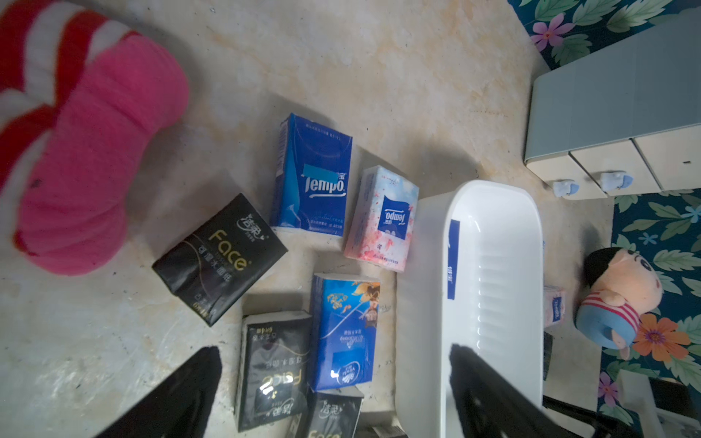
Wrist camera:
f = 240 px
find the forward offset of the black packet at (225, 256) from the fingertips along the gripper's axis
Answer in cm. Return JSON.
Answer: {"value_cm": 6}
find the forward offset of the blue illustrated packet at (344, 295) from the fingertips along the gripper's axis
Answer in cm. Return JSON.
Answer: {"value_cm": 8}
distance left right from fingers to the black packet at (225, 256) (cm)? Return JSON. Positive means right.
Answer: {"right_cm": -7}
